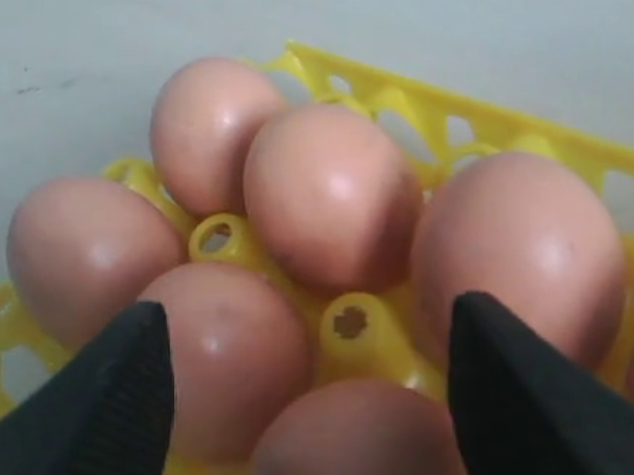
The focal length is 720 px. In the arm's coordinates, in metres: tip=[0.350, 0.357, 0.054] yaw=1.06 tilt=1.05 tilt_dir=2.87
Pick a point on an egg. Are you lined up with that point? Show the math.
Egg: at (353, 458)
Where the gripper would land, going straight down: (330, 374)
Gap right in the image ≈ 0.005 m
Gap up in the image ≈ -0.015 m
Image right, in the arm's axes = (cos(yaw), sin(yaw)) = (cos(1.06), sin(1.06)) = (0.489, 0.872)
Image up, in the arm's axes = (-sin(yaw), cos(yaw)) = (-0.872, 0.489)
Move = gap right × image right + gap up × image up = 0.005 × (0.489, 0.872) + (-0.015) × (-0.872, 0.489) = (0.016, -0.003) m
Target = tip + move = (0.350, 0.357) + (0.016, -0.003) = (0.366, 0.354) m
Length of the move = √(0.016² + (-0.003)²) = 0.016 m
Lined up (within 0.02 m)? 0.016 < 0.02, so yes
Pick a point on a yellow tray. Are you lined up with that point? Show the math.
Yellow tray: at (492, 126)
Where the gripper would land, going straight down: (330, 374)
Gap right in the image ≈ 0.034 m
Gap up in the image ≈ 0.076 m
Image right, in the arm's axes = (cos(yaw), sin(yaw)) = (cos(1.06), sin(1.06)) = (0.489, 0.872)
Image up, in the arm's axes = (-sin(yaw), cos(yaw)) = (-0.872, 0.489)
Move = gap right × image right + gap up × image up = 0.034 × (0.489, 0.872) + 0.076 × (-0.872, 0.489) = (-0.050, 0.067) m
Target = tip + move = (0.350, 0.357) + (-0.050, 0.067) = (0.300, 0.424) m
Length of the move = √((-0.050)² + 0.067²) = 0.084 m
Lined up (within 0.02 m)? 0.084 ≥ 0.02, so no
